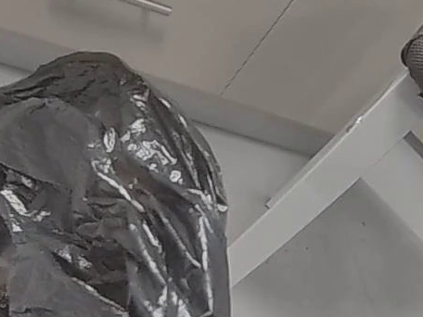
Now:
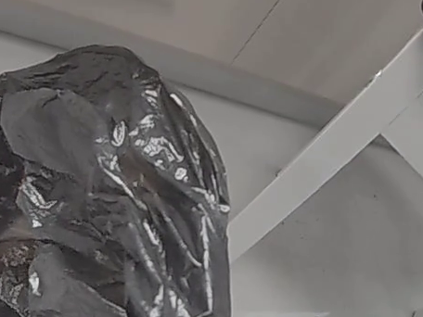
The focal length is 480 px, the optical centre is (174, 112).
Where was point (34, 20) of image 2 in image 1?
[26, 51]
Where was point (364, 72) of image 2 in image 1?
[352, 102]
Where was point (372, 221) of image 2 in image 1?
[361, 248]
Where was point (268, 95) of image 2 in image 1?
[258, 124]
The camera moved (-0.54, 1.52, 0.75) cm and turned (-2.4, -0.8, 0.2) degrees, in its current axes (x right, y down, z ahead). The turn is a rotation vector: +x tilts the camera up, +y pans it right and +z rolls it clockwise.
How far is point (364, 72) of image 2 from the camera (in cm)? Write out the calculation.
In image 1: (352, 102)
Lens distortion: too large to triangulate
Estimated depth ≈ 76.4 cm
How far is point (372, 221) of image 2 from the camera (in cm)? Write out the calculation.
In image 1: (361, 248)
Lens distortion: too large to triangulate
Estimated depth ≈ 81.8 cm
